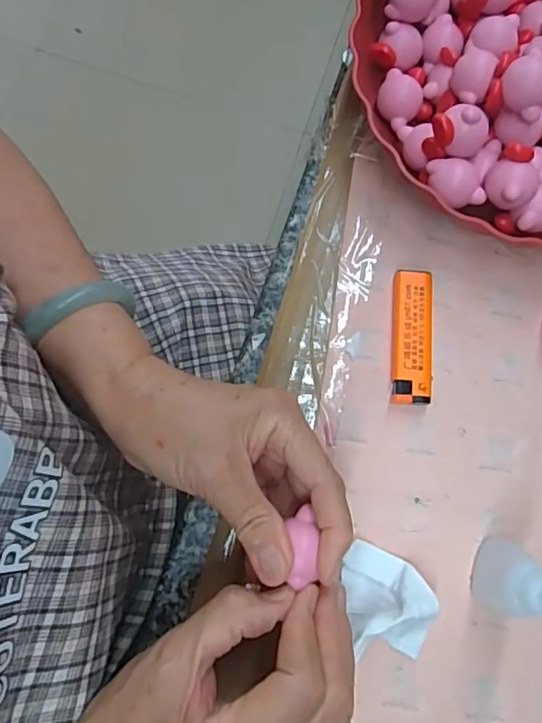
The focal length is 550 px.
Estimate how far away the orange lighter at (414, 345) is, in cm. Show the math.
Edges: (412, 271), (410, 404)
Physical span ≈ 8.1 cm
Span in pixels = √((412 - 410)² + (404 - 271)²) = 133 px
Distance from the camera = focal length × physical span / span in pixels = 550 × 8.1 / 133 = 33.5 cm
